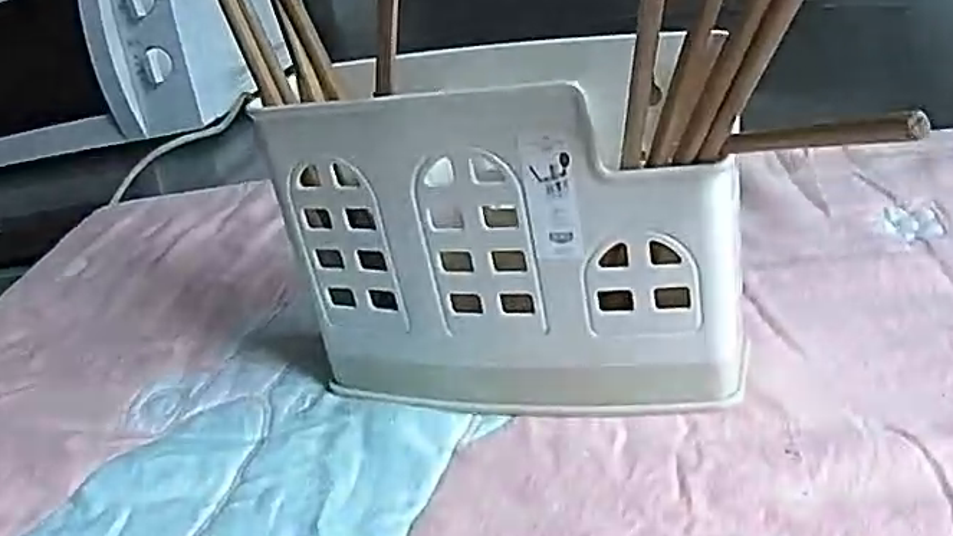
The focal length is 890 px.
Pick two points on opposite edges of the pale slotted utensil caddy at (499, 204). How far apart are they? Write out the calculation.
Physical size ≈ 15.6 cm
Edge pixels: (487, 46), (516, 411)
Apparent size = √((516 - 487)² + (411 - 46)²) = 366 px
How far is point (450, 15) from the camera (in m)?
1.115
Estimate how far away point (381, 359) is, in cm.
39.0
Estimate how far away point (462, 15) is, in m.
1.113
